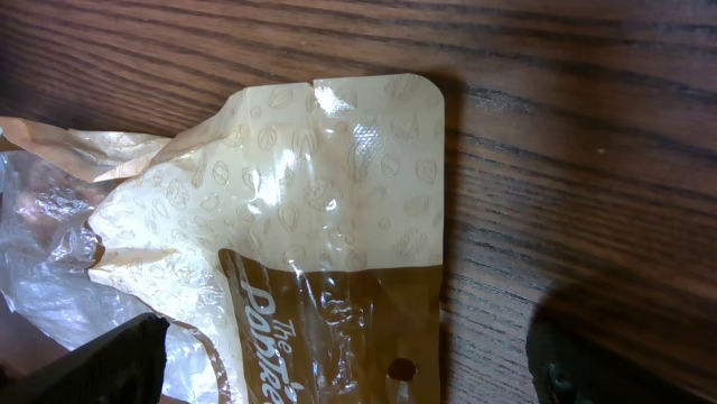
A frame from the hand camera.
> What's the depth to the spot at (580, 42)? Say it as you would aloud.
Seven centimetres
> Looking at this photo, what's the depth of the spot at (489, 150)? Say it as you would aloud.
Nine centimetres
> Hey, which is nearer the camera, the spot at (117, 65) or the spot at (573, 34)?
The spot at (573, 34)
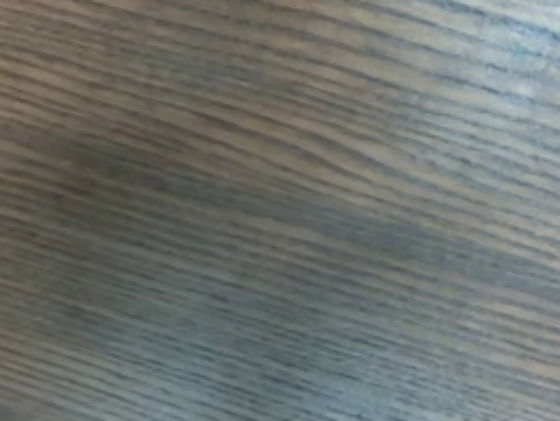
> What's the depth to the spot at (27, 131)? Say it as you would aloud.
Twenty centimetres
> Looking at this photo, what's the depth of the spot at (140, 251)? Say it as you would aloud.
Twenty centimetres
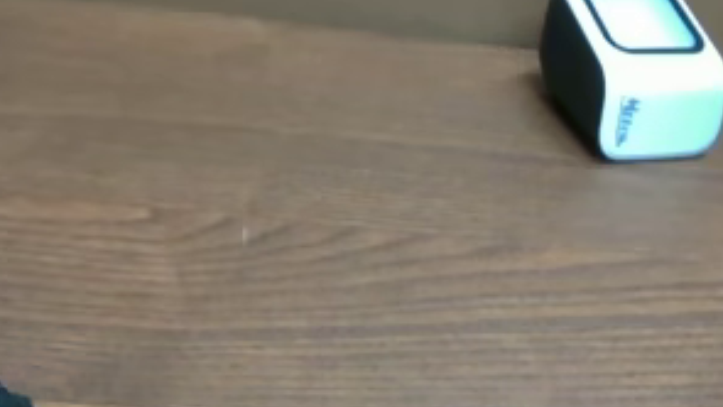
> What's the depth to the spot at (694, 292)? Say it as you would aloud.
Thirty-nine centimetres
> Looking at this photo, what's the depth of the spot at (268, 121)? Say it as you would aloud.
Forty-eight centimetres
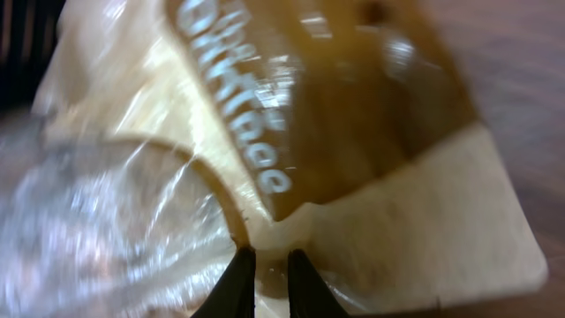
> What's the depth to the spot at (554, 210)? Say it as you would aloud.
Seven centimetres
> Looking at this photo, what's the depth of the spot at (300, 51)? Say it as you would aloud.
Ten centimetres
